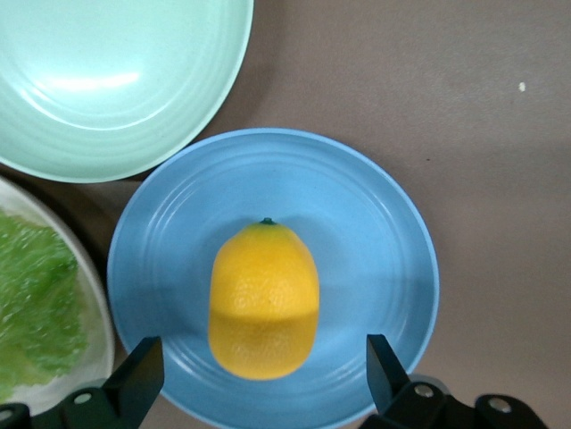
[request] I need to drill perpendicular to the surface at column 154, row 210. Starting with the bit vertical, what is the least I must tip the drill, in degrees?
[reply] 27
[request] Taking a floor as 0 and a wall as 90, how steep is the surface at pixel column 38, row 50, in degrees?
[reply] 4
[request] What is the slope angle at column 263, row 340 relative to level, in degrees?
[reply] 9
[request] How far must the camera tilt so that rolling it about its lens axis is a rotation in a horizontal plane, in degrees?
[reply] 13
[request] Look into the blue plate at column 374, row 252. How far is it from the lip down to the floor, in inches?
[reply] 0.8
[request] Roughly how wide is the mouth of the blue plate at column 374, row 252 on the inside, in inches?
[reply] 7.1
